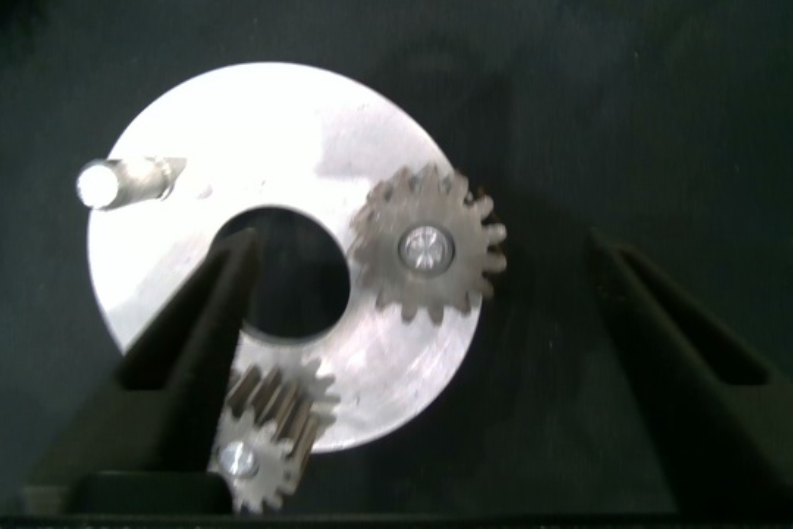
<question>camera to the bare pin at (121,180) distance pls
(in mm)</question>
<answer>133 millimetres.</answer>
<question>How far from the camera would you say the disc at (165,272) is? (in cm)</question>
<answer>16.7 centimetres.</answer>
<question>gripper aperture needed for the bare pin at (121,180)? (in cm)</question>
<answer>1.3 centimetres.</answer>
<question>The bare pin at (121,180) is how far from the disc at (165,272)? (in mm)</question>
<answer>43 millimetres.</answer>
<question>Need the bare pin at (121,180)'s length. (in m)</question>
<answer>0.030 metres.</answer>
